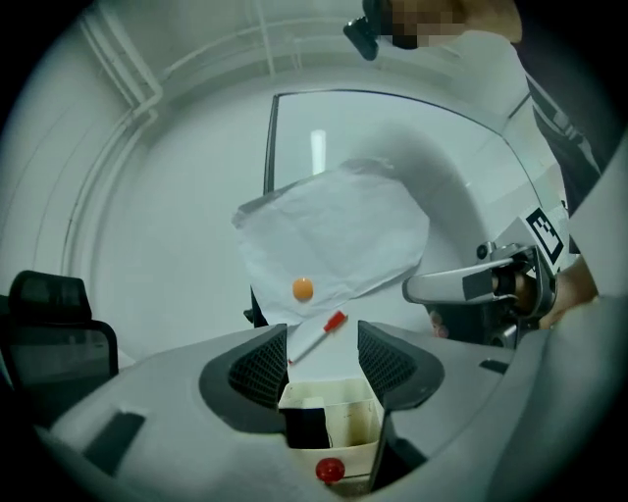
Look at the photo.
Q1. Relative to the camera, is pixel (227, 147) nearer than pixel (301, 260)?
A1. nope

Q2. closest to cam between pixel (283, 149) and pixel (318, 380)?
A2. pixel (318, 380)

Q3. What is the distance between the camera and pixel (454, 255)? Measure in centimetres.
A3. 21.9 centimeters

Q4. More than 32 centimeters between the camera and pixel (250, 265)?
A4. nope

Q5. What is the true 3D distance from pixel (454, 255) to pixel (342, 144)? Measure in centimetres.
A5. 31.6 centimeters

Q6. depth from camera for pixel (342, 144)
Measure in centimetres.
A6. 27.6 centimeters

